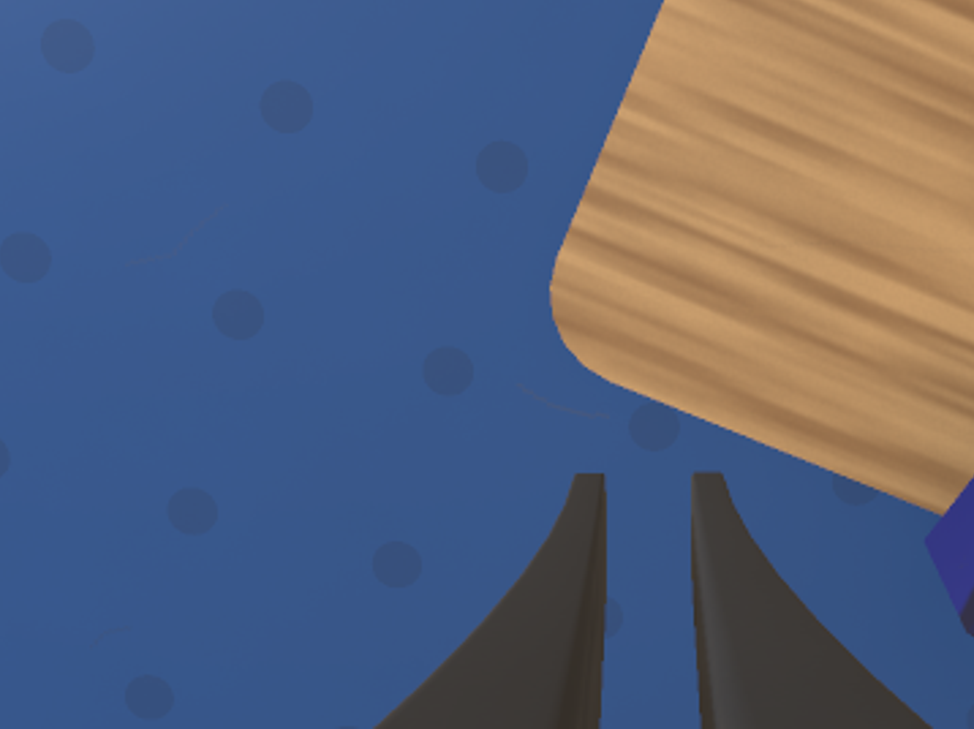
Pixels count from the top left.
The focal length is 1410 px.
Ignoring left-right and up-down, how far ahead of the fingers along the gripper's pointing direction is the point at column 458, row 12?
about 3.2 inches
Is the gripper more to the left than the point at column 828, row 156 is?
yes
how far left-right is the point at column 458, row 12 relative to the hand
left 1.2 inches
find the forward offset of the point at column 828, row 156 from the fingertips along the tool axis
about 3.2 inches
